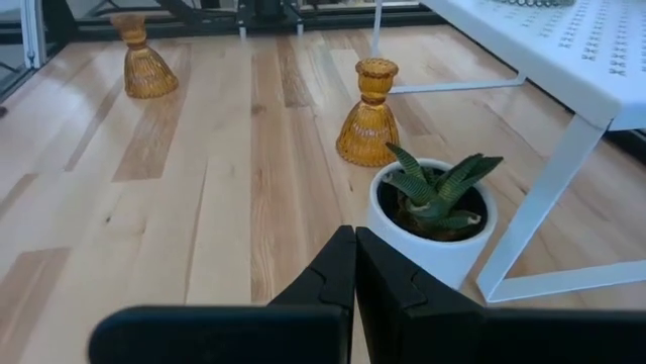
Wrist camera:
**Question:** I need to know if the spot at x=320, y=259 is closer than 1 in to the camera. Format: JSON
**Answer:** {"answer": false}

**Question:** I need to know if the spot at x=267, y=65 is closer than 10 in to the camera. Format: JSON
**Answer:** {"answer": false}

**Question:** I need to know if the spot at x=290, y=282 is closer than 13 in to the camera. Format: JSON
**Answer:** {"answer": true}

